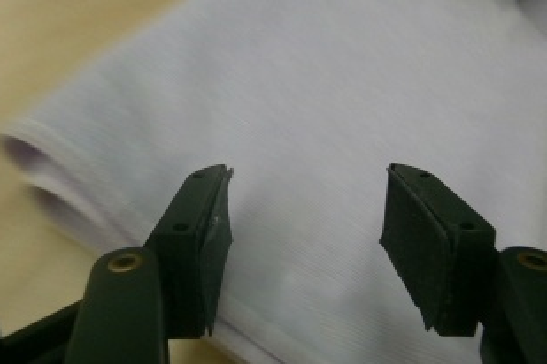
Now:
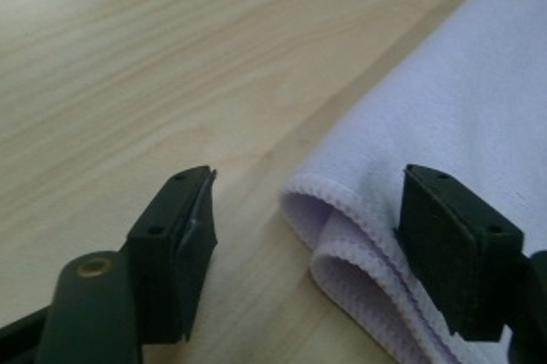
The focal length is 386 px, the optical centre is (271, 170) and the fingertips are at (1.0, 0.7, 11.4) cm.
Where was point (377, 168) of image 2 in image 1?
[110, 126]
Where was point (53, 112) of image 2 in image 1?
out of view
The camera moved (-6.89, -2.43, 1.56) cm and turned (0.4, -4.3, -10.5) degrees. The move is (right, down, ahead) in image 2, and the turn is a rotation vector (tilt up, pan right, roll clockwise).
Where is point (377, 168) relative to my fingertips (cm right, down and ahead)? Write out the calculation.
In image 1: (110, 126)
Lens distortion: small
Without the rotation = (110, 126) rotated by (-0.4, 4.3, 10.5) degrees = (153, 105)
Disparity in x = 153 - 377 = -224 px
Pixels from centre = 153 - 271 = -118 px
Depth = (focal length * move right - pixels from centre * move ahead) / disparity = (386 * (-6.89) - (-118) * 1.56) / (-224) = (-2659.54 - (-184.08)) / (-224) = -2475.46 / (-224) = 11.1 cm
Right of the camera = (x - centre x) * depth / focal length = (377 - 271) * 11.1 / 386 = 3.0 cm
Down from the camera = (y - centre y) * depth / focal length = (168 - 170) * 11.1 / 386 = -0.1 cm
Offset = (right, down, depth) - fingertips = (3.0, -0.1, 11.1) - (1.0, 0.7, 11.4) = (2.0, -0.8, -0.3) cm
Between the fingers? maybe
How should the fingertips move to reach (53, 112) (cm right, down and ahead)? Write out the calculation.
In image 1: out of view, so can't triangulate
Depth by eye: about 12.1 cm
Right of the camera = (x - centre x) * depth / focal length = (53 - 271) * 12.1 / 386 = -6.8 cm
Down from the camera = (y - centre y) * depth / focal length = (112 - 170) * 12.1 / 386 = -1.8 cm
Offset = (right, down, depth) - fingertips = (-6.8, -1.8, 12.1) - (1.0, 0.7, 11.4) = (-7.8, -2.5, 0.7) cm
Between the fingers? no
